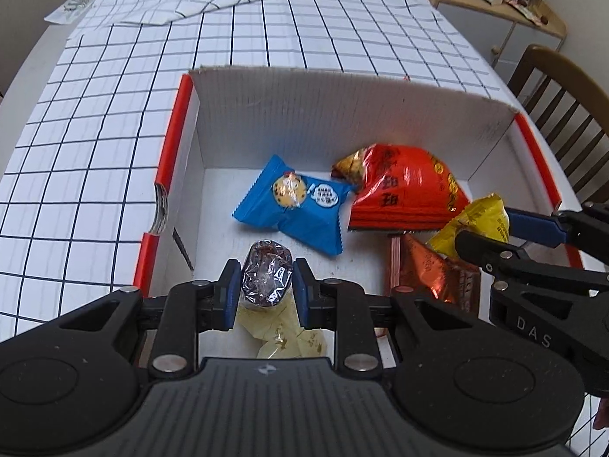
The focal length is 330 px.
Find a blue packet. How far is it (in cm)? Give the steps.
Position in the image: (291, 206)
Opposite edges: (286, 234), (309, 176)
Apparent size = sqrt((309 - 286)**2 + (234 - 176)**2) = 62 px
Real size ~ 4.8 cm
Distance = focal length * real size / apparent size = 330 * 4.8 / 62 = 25.5 cm
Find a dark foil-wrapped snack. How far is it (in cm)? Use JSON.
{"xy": [265, 277], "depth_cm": 14.9}
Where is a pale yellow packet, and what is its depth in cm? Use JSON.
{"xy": [282, 334], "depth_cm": 17.3}
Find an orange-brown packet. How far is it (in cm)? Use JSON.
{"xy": [426, 273], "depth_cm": 19.6}
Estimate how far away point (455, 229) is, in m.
0.176
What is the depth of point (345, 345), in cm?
6.7
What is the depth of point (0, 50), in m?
0.716
